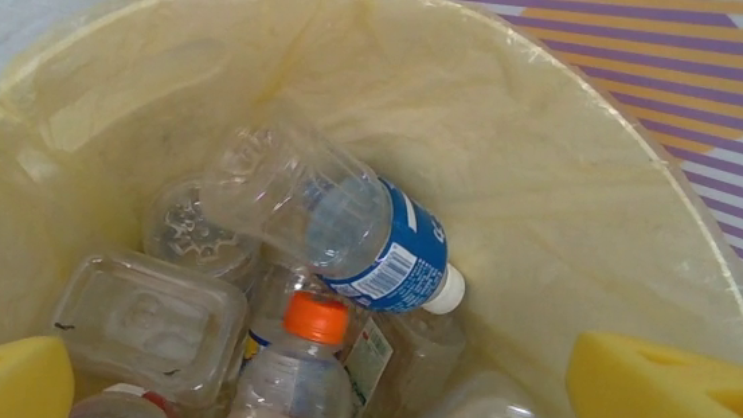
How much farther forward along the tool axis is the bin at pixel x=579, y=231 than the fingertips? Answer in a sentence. The bin at pixel x=579, y=231 lies ahead of the gripper tips, along the gripper axis, by 12.0 cm.
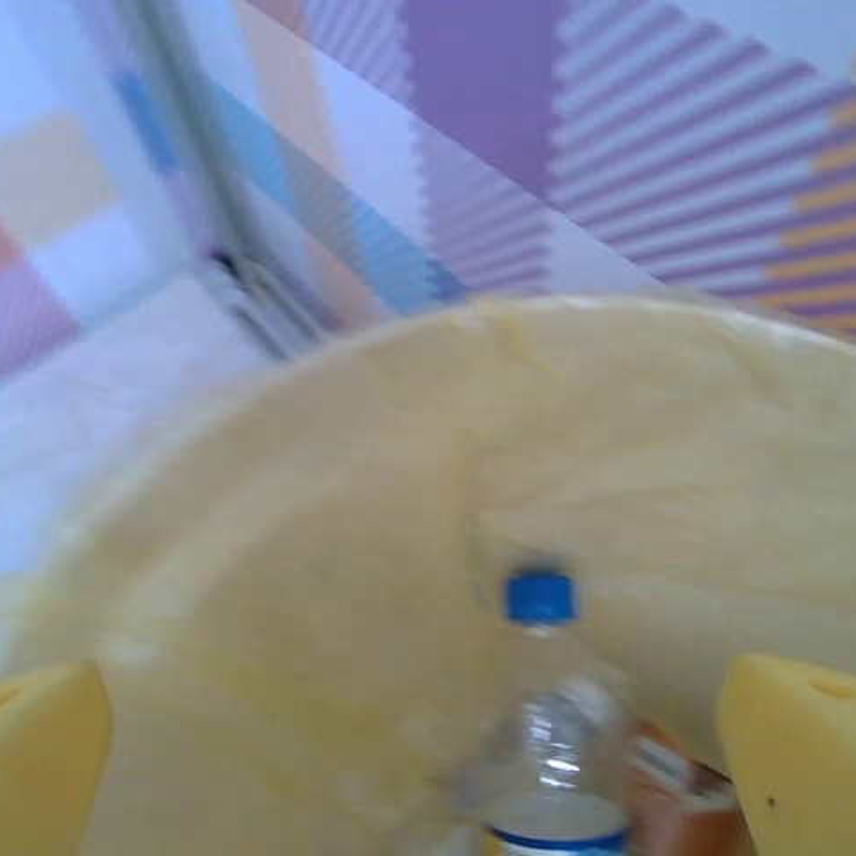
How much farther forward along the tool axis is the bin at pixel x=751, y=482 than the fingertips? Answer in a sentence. The bin at pixel x=751, y=482 lies ahead of the gripper tips, along the gripper axis, by 11.2 cm.
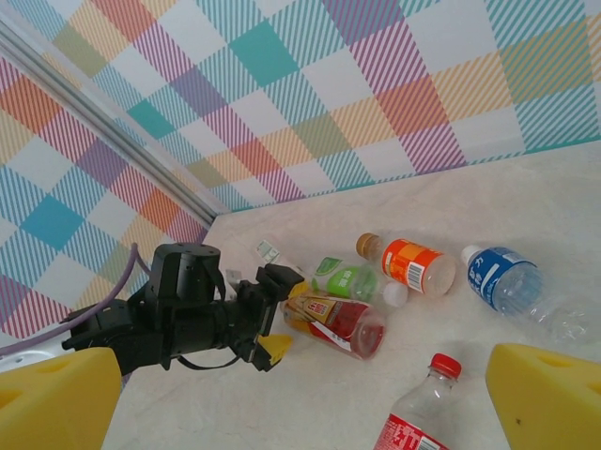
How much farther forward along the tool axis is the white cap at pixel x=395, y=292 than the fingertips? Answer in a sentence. The white cap at pixel x=395, y=292 lies ahead of the gripper tips, along the gripper axis, by 32.6 cm.
